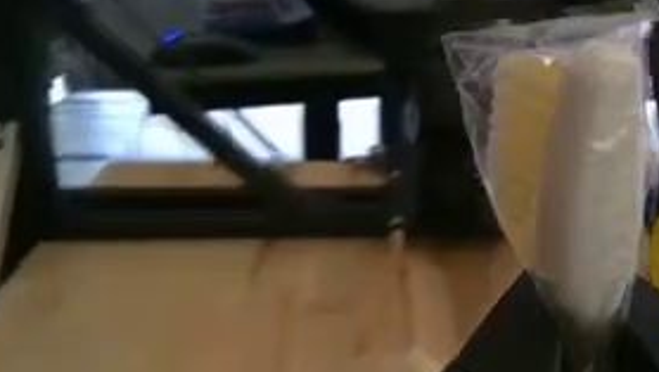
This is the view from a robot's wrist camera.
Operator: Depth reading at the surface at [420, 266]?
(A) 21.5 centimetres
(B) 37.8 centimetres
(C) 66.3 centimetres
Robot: C
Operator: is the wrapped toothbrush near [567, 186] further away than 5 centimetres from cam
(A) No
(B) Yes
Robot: B
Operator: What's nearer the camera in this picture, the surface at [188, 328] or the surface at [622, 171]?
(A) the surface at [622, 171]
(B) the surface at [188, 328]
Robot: A
